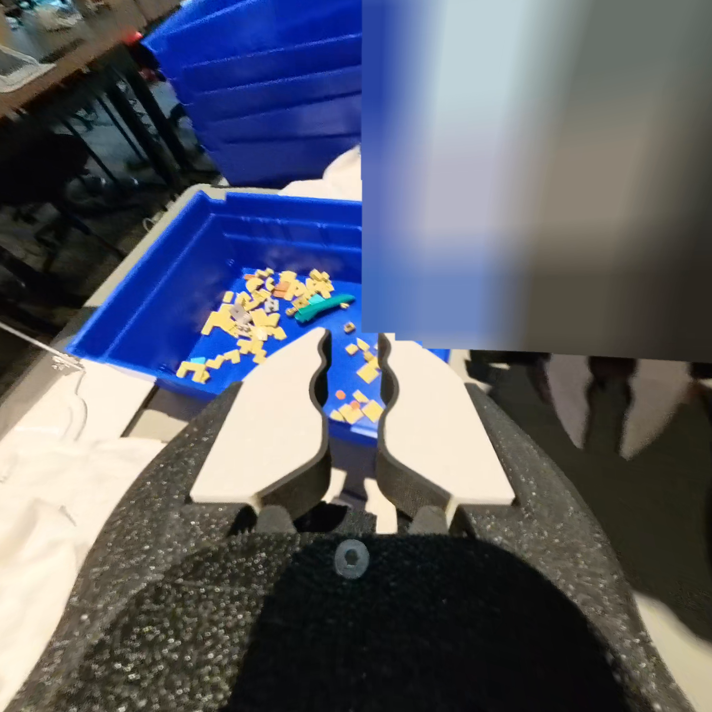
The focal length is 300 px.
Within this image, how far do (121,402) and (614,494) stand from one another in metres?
0.467

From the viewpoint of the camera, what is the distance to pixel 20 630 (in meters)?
0.197

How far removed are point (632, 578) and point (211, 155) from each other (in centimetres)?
67.9

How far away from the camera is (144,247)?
46.3cm

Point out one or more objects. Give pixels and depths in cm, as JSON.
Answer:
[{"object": "blue bin", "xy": [127, 332], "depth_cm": 27.3}]

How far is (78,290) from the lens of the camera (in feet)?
5.436

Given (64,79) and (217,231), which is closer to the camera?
(217,231)

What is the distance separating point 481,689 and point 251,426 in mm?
64

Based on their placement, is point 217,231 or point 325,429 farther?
point 217,231

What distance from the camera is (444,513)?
2.42 inches

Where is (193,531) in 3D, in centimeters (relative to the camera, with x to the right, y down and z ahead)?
(-3.1, 3.3, 5.6)

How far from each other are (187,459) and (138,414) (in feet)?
1.036

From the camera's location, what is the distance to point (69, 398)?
326mm

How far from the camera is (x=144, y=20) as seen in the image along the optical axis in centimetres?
134.6

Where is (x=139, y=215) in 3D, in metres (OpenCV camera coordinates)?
(-1.446, -0.939, 1.993)

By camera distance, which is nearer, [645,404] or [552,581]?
[552,581]

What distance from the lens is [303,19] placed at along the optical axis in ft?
1.049

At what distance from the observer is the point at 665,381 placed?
168mm
